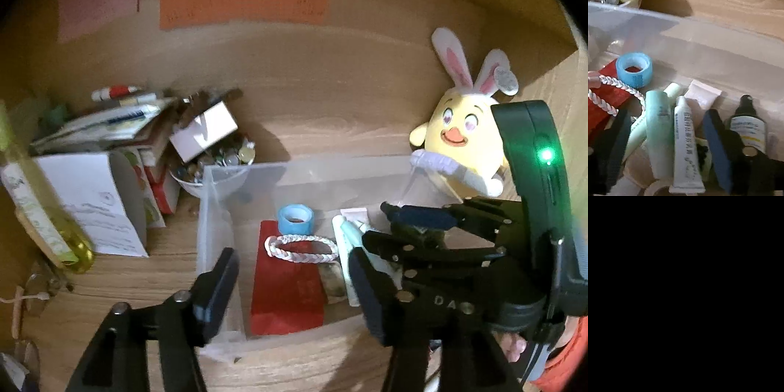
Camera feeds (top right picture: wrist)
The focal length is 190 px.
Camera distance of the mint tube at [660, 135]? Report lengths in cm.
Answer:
It's 14.7 centimetres away.
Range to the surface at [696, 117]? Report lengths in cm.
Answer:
Close to 17.6 centimetres.
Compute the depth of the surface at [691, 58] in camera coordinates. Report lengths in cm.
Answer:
Somewhere near 18.8 centimetres.
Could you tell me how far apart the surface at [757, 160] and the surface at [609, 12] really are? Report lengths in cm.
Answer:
Roughly 18.0 centimetres in a straight line.
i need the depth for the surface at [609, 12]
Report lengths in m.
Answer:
I'd estimate 0.169 metres.
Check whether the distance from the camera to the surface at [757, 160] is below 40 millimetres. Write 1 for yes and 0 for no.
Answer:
0
